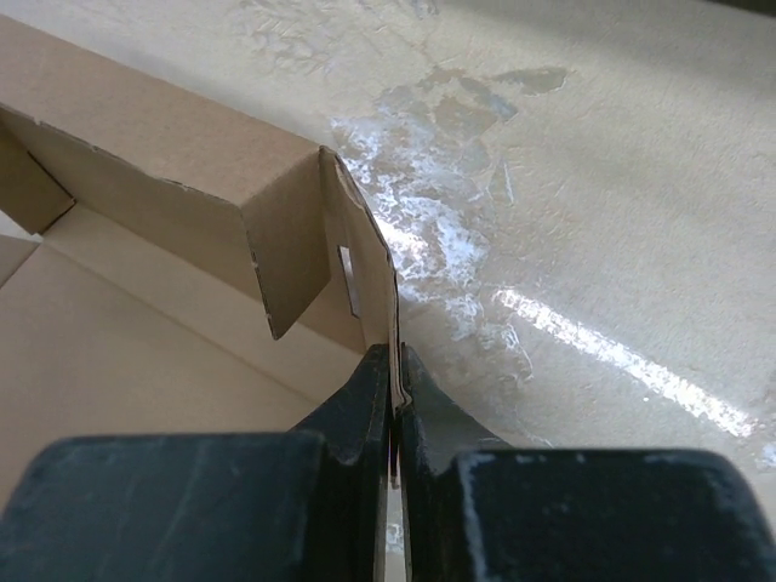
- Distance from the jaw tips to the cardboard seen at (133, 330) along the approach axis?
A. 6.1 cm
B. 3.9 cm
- A. 6.1 cm
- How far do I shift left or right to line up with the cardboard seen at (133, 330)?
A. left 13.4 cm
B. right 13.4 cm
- A. left 13.4 cm
